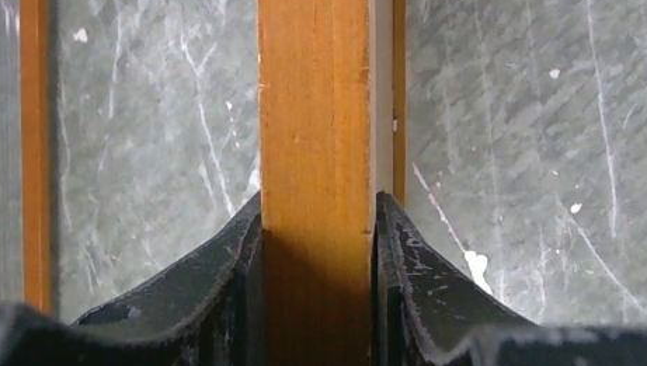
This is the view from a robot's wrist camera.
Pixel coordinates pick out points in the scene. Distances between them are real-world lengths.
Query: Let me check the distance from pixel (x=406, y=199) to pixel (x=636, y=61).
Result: ~18.5 centimetres
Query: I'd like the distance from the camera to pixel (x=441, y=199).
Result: ~43.9 centimetres
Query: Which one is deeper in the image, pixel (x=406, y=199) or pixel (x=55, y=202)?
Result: pixel (x=55, y=202)
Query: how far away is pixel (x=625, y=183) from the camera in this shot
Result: ~40.6 centimetres
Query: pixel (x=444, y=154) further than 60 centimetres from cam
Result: no
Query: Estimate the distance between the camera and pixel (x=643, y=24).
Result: ~38.3 centimetres
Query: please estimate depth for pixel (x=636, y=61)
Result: ~38.8 centimetres
